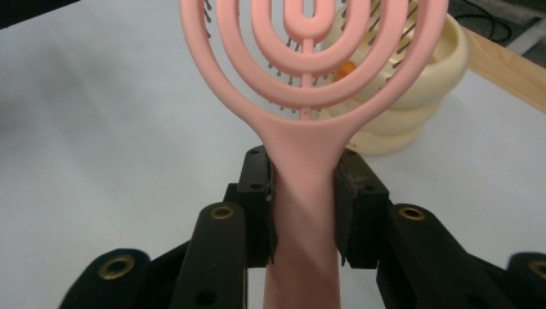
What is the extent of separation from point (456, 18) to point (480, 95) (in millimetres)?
1386

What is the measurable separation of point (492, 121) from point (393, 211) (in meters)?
0.28

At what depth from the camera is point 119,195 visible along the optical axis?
24.0 cm

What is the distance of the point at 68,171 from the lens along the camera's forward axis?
25.2cm

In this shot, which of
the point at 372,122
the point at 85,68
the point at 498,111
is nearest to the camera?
the point at 372,122

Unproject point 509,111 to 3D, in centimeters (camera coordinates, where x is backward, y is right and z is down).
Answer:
(-27.9, 23.8, -4.3)

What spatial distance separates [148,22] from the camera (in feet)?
1.18

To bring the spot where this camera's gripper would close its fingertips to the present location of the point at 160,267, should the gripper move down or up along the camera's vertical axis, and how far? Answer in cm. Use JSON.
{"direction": "down", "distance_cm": 1.8}

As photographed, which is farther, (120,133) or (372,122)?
(120,133)

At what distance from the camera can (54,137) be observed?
0.27 m

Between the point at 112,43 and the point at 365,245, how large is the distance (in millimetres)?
380

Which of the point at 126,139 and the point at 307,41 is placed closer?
the point at 307,41

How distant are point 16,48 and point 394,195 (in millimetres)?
455

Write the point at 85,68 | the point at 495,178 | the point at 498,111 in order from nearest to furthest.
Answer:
1. the point at 495,178
2. the point at 498,111
3. the point at 85,68

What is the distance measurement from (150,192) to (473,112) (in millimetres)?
318

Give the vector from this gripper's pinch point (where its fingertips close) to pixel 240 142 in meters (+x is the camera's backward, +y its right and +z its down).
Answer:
(-0.153, -0.039, -0.018)

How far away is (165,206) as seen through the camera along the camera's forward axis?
0.23 meters

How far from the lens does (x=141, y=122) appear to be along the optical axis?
27.8cm

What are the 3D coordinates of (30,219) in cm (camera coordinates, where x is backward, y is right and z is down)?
(-23.0, -20.1, 5.4)

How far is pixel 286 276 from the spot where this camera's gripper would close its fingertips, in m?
0.04

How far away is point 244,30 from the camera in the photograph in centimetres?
34.7

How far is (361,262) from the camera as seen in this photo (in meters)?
0.07

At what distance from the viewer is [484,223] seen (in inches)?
8.77

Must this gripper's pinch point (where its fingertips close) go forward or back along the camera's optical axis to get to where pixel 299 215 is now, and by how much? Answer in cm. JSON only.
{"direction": "back", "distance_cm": 3.3}

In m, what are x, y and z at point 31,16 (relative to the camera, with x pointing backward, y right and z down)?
(-0.368, -0.318, -0.183)

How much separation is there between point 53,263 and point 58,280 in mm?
15

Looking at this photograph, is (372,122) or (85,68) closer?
(372,122)
